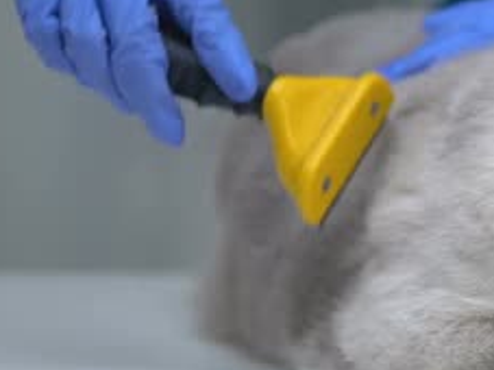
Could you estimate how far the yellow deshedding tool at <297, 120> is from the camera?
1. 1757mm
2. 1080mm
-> 2. 1080mm
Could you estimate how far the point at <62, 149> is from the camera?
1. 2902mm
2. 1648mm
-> 2. 1648mm
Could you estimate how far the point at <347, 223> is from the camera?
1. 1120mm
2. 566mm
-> 1. 1120mm
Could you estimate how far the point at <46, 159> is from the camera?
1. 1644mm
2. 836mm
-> 1. 1644mm
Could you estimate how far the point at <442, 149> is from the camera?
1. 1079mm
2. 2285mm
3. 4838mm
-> 1. 1079mm
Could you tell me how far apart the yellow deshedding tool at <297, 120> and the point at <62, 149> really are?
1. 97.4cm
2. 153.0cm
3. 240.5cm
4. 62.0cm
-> 4. 62.0cm
